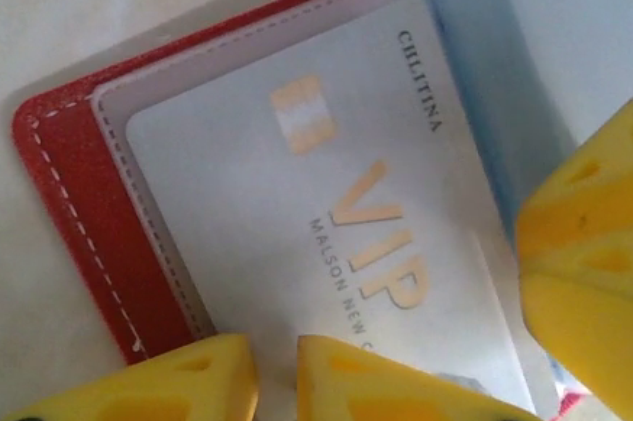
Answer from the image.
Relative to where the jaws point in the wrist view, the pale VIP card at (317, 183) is 1 inch up.
